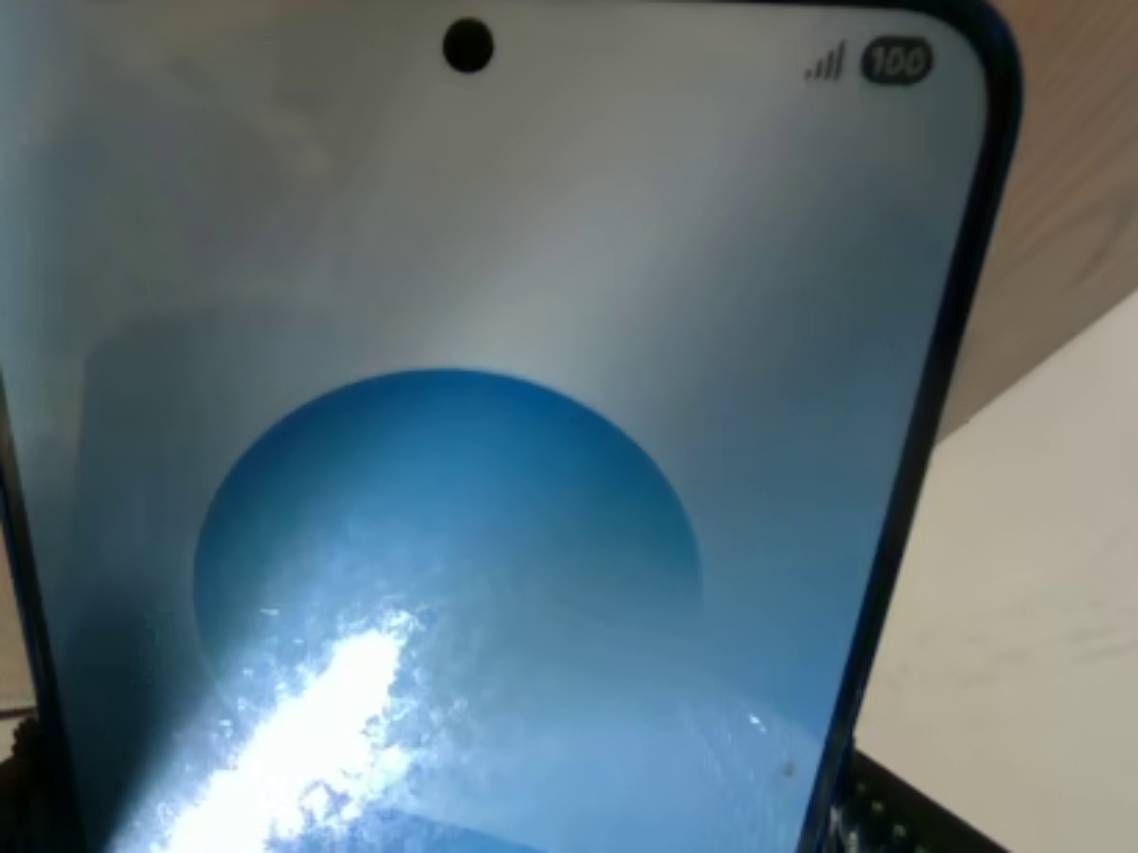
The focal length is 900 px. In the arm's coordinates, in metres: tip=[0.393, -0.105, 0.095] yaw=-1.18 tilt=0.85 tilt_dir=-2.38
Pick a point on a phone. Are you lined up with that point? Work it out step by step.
Phone: at (472, 272)
Where the gripper would land, going straight down: (435, 799)
Offset right in the picture ≈ 0.016 m
Offset up in the picture ≈ 0.042 m
Picture right, in the arm's axes = (cos(yaw), sin(yaw)) = (cos(-1.18), sin(-1.18)) = (0.381, -0.925)
Picture up, in the arm's axes = (-sin(yaw), cos(yaw)) = (0.925, 0.381)
Move = offset right × picture right + offset up × picture up = 0.016 × (0.381, -0.925) + 0.042 × (0.925, 0.381) = (0.045, 0.001) m
New position = tip + move = (0.393, -0.105) + (0.045, 0.001) = (0.438, -0.104) m
Distance to move = √(0.045² + 0.001²) = 0.045 m
Lined up (within 0.02 m)? 0.045 ≥ 0.02, so no
